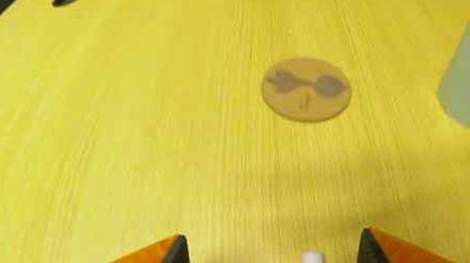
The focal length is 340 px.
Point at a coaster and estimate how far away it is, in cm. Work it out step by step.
Pixel: (304, 85)
Endpoints: (261, 89), (350, 89)
Span in pixels = 350 − 261 = 89 px
True span ≈ 7.8 cm
Distance from the camera = focal length × true span ÷ span in pixels = 340 × 7.8 ÷ 89 = 29.8 cm
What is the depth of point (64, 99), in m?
0.28
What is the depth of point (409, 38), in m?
0.37
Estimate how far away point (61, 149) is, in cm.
23.7
